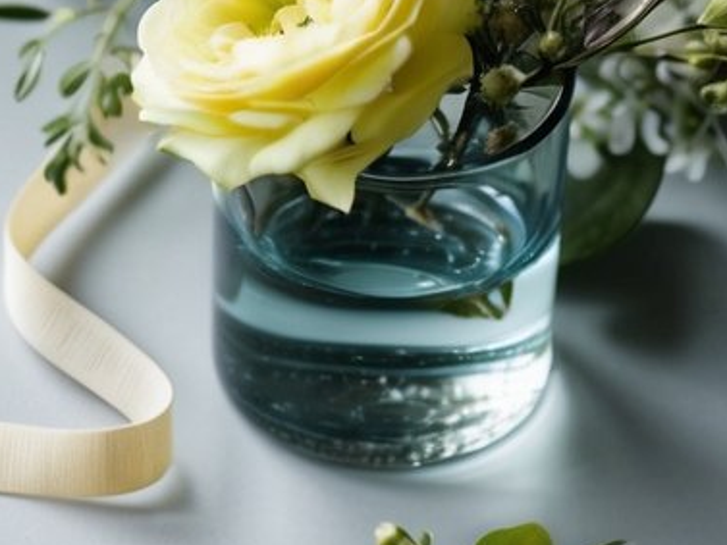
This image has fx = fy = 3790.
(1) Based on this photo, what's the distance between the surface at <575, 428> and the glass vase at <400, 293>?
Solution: 6.8cm or so.
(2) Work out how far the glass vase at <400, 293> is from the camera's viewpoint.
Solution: 83.1cm.
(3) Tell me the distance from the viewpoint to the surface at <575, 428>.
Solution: I'd say 87.2cm.
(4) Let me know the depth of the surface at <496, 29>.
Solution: Approximately 79.1cm.
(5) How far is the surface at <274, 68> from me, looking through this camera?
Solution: Looks like 76.1cm.
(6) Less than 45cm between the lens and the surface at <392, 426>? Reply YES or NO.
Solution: NO
